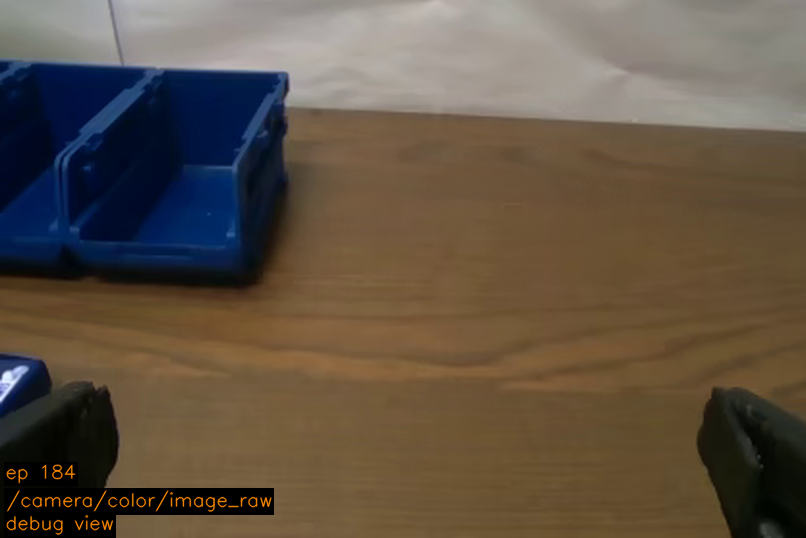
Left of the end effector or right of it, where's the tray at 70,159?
Left.
